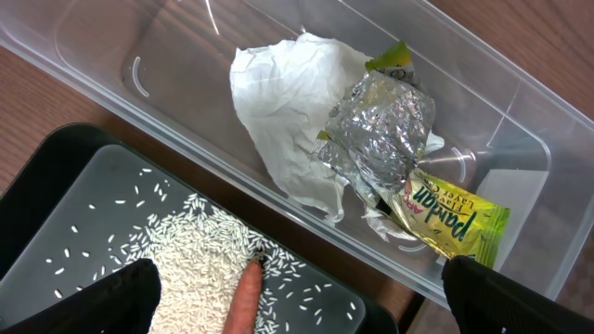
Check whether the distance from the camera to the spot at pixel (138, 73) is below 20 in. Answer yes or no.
yes
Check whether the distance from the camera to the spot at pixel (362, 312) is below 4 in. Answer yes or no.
no
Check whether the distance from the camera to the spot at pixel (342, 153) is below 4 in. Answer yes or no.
no
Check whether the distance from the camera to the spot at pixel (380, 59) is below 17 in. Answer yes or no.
yes
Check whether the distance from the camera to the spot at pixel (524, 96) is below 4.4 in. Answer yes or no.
no
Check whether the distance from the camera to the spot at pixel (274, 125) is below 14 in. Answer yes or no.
yes
